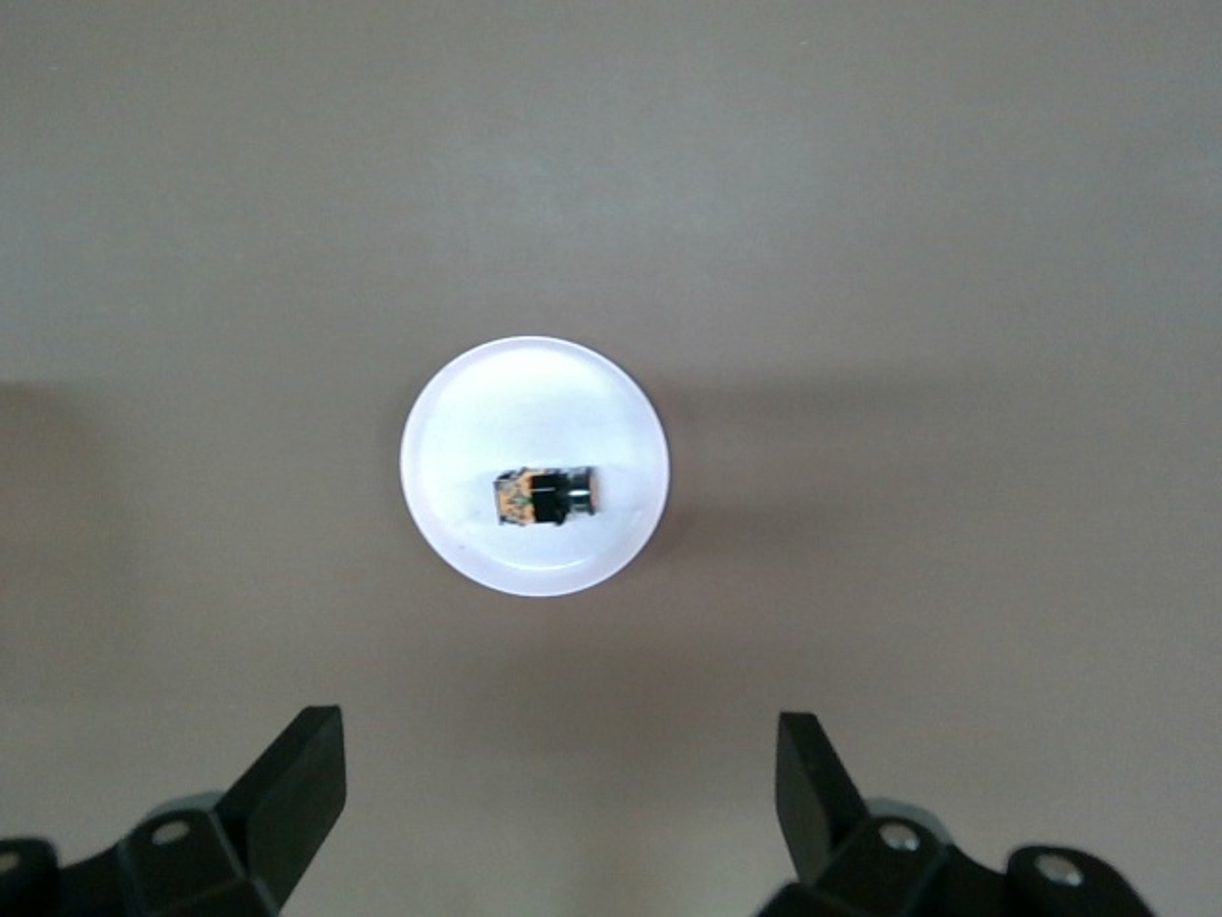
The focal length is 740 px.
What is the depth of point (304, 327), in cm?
51.2
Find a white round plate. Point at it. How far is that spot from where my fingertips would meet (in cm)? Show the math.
Where the fingertips would meet: at (567, 730), depth ≈ 16.4 cm
White round plate: at (520, 402), depth ≈ 51.2 cm
Forward = object depth - fingertip depth = 51.2 - 16.4 = 34.8 cm
Right of the fingertips ≈ -5.5 cm
Down from the fingertips ≈ -10.1 cm
Total distance = sqrt(forward^2 + right^2 + down^2) = sqrt(34.8^2 + (-5.5)^2 + (-10.1)^2) = 36.7 cm
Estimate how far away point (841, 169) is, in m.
0.471
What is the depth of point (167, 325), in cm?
51.7
